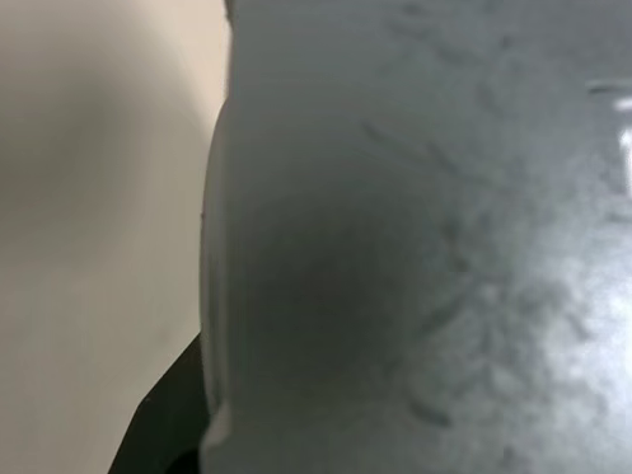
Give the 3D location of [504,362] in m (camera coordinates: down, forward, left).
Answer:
(0.015, 0.059, -0.023)

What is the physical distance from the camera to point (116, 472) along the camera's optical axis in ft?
0.22

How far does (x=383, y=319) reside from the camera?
0.201 feet

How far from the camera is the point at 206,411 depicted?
0.07 meters

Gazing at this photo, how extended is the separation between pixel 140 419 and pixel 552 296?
0.191 ft

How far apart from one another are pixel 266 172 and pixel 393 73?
0.069 ft

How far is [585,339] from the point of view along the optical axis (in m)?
0.06

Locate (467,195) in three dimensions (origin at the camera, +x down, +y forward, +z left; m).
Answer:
(-0.005, 0.062, -0.019)

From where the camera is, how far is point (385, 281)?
62 millimetres

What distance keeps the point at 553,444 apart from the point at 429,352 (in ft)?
0.06

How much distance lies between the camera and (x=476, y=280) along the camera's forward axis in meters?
0.06

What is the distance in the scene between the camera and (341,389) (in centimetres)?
6.1

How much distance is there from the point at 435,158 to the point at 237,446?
0.04 m

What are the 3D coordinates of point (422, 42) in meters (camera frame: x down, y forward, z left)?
(-0.026, 0.067, -0.014)

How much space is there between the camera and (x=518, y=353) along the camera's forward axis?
0.195 ft

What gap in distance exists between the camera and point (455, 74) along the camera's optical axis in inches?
2.60
